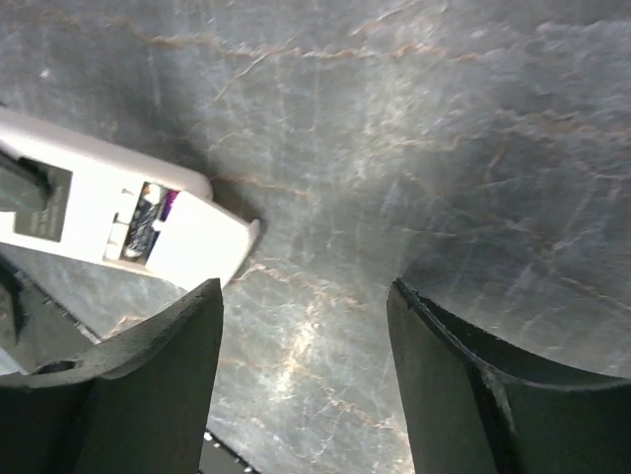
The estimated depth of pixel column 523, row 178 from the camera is 12 centimeters.
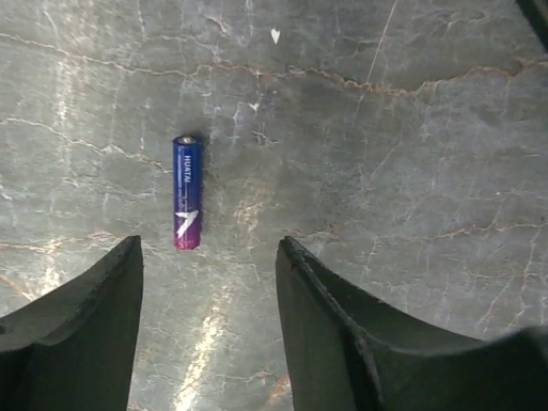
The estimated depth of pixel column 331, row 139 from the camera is 16 centimeters.
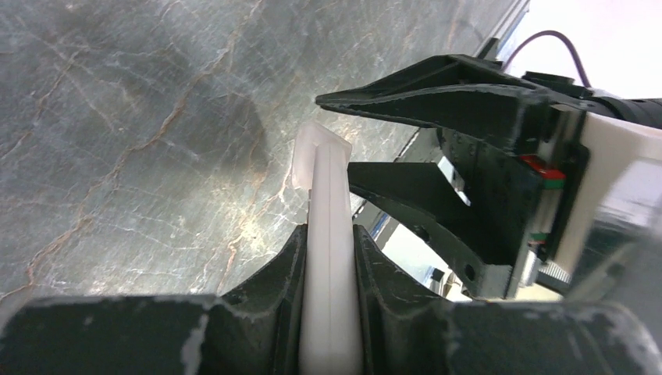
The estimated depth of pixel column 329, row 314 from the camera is 8 centimeters.
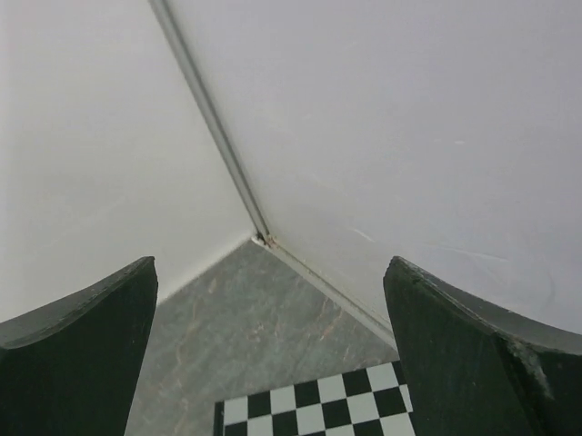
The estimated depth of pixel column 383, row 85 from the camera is 36 centimeters.
